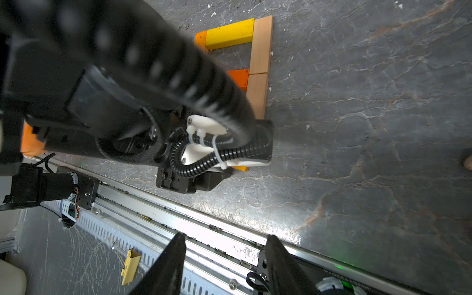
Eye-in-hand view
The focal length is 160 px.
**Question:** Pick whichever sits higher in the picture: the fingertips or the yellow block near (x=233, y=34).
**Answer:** the yellow block near (x=233, y=34)

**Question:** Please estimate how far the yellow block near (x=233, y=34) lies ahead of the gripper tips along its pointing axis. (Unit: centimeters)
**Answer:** 27.4

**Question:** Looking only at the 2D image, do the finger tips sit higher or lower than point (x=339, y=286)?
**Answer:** higher

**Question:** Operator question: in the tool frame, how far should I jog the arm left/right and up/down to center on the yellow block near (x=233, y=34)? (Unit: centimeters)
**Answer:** right: 0.8 / up: 12.4

